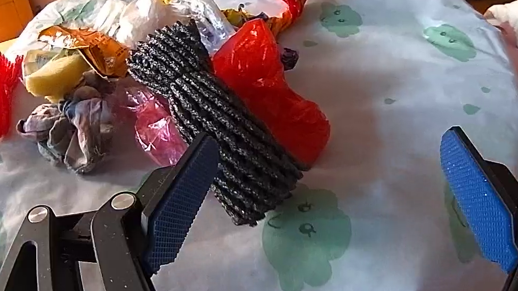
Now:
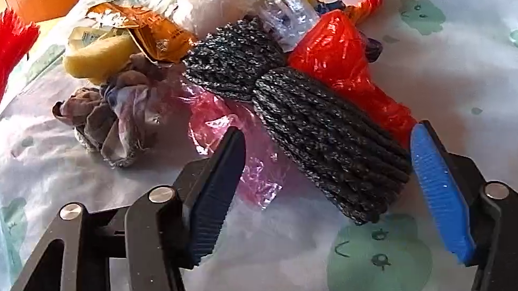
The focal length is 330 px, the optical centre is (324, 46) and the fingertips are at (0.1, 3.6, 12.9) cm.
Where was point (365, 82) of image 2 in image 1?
[281, 82]
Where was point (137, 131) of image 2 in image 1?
[94, 138]
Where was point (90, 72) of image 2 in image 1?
[49, 91]
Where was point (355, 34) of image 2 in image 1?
[269, 41]
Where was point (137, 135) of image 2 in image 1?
[95, 142]
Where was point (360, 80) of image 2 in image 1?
[277, 80]
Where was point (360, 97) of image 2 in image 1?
[276, 95]
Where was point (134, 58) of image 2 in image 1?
[86, 75]
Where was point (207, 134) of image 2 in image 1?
[150, 134]
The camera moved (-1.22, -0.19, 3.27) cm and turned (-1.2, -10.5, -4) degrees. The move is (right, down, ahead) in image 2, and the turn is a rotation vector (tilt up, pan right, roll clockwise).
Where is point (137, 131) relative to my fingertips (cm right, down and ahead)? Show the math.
Match in image 1: (94, 138)
Lens distortion: too large to triangulate
Depth by eye: about 16.2 cm
Right of the camera: about -10.7 cm
Down from the camera: about 4.9 cm
From the fingertips = (right, down, depth) - fingertips = (-10.7, 4.9, 16.2) - (0.1, 3.6, 12.9) = (-10.8, 1.3, 3.3) cm
Would closing now pinch that exact spot? no
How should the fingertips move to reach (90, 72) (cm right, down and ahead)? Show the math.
Match in image 1: (49, 91)
Lens distortion: too large to triangulate
Depth by eye: about 16.1 cm
Right of the camera: about -14.1 cm
Down from the camera: about 1.6 cm
From the fingertips = (right, down, depth) - fingertips = (-14.1, 1.6, 16.1) - (0.1, 3.6, 12.9) = (-14.2, -2.0, 3.2) cm
Would closing now pinch that exact spot? no
